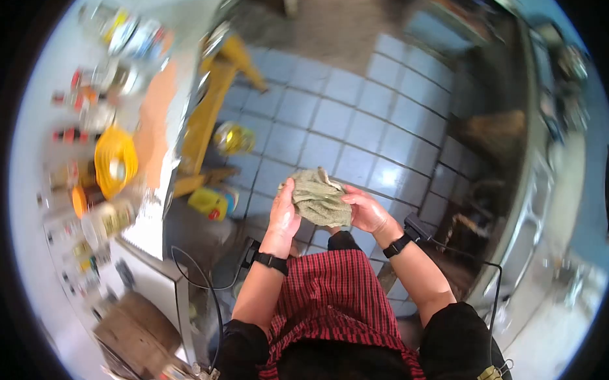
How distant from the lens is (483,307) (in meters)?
0.57

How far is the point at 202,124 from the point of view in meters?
0.57

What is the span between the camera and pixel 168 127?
0.39 meters

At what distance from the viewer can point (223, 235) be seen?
0.97m

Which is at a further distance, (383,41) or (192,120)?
(383,41)

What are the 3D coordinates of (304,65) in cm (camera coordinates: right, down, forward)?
(-1.0, -75.3, 104.0)

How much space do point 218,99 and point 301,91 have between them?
0.64 meters

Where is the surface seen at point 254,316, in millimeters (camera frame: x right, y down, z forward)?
(-99, 243, 323)

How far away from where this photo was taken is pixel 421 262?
330 mm

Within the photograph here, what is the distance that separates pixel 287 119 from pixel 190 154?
2.173 ft

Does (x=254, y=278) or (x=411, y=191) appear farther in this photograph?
(x=411, y=191)

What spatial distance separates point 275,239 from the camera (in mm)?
396

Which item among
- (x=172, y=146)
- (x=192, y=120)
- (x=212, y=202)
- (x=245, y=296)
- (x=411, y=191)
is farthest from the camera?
(x=411, y=191)

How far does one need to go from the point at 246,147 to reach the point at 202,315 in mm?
1033

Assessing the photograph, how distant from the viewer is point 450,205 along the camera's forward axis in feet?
3.91

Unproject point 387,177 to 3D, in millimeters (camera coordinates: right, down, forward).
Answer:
(507, -78, 1161)

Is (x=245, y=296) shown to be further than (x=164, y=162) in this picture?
No

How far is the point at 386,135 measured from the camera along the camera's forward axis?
3.595 feet

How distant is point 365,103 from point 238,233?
3.616 feet

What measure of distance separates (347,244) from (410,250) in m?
0.50

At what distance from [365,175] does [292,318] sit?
34.88 inches

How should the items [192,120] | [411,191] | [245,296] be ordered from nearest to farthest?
1. [245,296]
2. [192,120]
3. [411,191]

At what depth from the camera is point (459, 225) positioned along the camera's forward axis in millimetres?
1218
